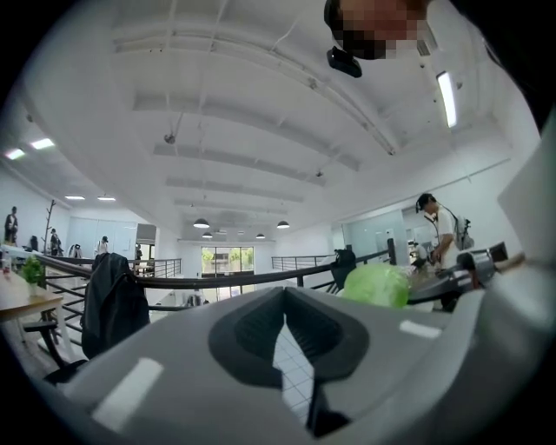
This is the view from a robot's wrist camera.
Query: Compare pixel (171, 232) with pixel (343, 205): which one is closer to the camera? Use a full sentence.
Result: In the depth comparison of pixel (171, 232) and pixel (343, 205), the closer one is pixel (343, 205).
Query: Say the depth of pixel (288, 342). Use a full sentence.
Result: In camera coordinates, pixel (288, 342) has a depth of 50 cm.
Query: What is the distance between the camera and pixel (358, 210)? Use a full sentence.
Result: By my estimate, pixel (358, 210) is 369 cm from the camera.
